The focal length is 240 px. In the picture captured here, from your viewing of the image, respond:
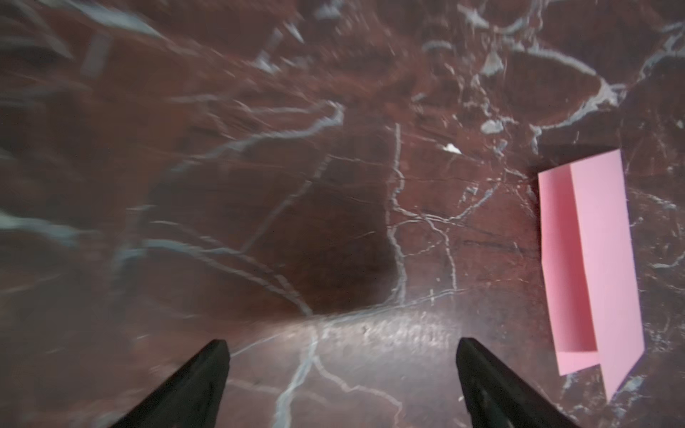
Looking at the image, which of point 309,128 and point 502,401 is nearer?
point 502,401

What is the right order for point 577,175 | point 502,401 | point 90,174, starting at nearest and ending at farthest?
1. point 502,401
2. point 90,174
3. point 577,175

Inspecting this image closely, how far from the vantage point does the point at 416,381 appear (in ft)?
0.46

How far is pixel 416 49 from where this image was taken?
0.13 m

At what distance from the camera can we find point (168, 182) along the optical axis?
4.86 inches

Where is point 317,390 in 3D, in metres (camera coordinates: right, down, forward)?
(-0.014, 0.094, 0.136)

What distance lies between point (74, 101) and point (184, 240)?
0.08m

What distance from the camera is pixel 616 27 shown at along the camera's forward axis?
0.457ft

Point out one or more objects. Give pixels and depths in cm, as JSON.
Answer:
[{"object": "paper", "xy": [593, 259], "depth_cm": 14.6}]

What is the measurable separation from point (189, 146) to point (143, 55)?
1.84 inches

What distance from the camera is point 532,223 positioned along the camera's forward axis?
0.14 metres

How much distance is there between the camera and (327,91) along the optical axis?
128mm

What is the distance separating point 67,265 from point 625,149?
31.8cm

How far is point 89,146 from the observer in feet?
0.39

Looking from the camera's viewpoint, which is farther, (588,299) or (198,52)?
(588,299)

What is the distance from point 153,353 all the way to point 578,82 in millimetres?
278

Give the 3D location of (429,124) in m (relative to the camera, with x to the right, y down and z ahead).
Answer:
(0.048, -0.046, 0.133)

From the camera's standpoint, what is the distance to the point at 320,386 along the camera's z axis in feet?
0.45
